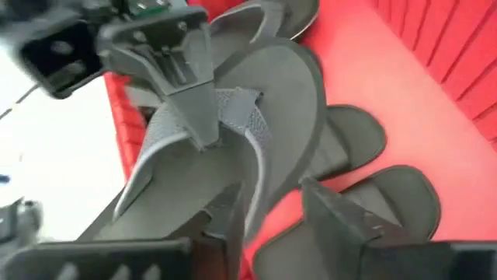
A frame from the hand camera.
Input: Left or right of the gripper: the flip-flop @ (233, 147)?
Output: Left.
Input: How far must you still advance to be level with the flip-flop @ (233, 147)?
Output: 57 millimeters.
